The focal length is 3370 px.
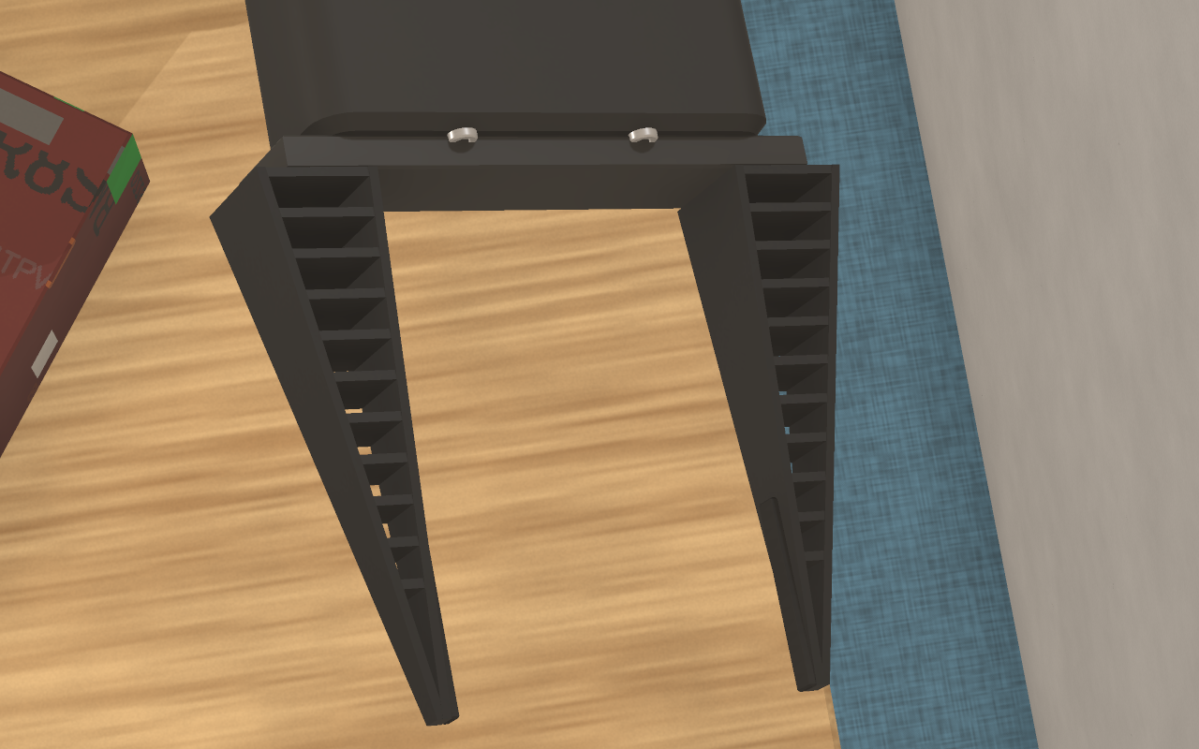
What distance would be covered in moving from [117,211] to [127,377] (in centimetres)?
4.5

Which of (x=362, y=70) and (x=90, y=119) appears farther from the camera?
(x=90, y=119)

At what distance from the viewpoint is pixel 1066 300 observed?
1.31 m

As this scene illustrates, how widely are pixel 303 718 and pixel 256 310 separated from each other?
34.8 centimetres

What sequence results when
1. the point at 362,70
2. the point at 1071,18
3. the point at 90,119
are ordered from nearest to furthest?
the point at 362,70 < the point at 90,119 < the point at 1071,18

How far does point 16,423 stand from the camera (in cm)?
89.2

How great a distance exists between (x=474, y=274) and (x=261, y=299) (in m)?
0.37

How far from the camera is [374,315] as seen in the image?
21.35 inches

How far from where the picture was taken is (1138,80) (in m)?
1.13

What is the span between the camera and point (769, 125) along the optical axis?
5.225 feet

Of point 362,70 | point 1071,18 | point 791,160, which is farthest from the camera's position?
point 1071,18

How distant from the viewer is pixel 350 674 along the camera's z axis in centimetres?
88.0

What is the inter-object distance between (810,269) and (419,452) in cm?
32.4

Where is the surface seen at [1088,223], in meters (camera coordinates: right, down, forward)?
(0.181, -0.056, 1.245)

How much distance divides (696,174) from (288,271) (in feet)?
0.27

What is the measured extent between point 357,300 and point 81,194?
1.130 ft

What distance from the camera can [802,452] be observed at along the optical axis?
1.886 ft

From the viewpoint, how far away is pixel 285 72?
0.55 meters

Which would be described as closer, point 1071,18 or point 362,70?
point 362,70

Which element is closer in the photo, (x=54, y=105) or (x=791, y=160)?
(x=791, y=160)

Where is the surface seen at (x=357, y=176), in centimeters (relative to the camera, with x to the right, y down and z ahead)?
(-3.9, -3.2, 54.1)

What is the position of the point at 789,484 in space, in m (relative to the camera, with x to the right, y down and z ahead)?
(0.032, 0.018, 0.565)

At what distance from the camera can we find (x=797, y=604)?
56.1 centimetres
